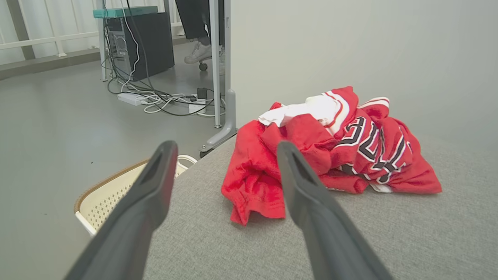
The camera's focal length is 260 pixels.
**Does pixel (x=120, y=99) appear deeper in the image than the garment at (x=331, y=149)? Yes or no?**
yes

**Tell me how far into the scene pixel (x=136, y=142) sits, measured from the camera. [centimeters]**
It's roughly 116.3cm from the lens.

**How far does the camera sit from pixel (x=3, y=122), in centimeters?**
Close to 135.7cm.

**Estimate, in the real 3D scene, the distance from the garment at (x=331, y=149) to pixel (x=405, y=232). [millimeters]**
That's roughly 105mm.

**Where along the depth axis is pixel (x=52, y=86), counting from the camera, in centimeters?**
Pixel (x=52, y=86) sits about 188.7cm away.

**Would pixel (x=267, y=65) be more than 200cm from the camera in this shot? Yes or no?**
no

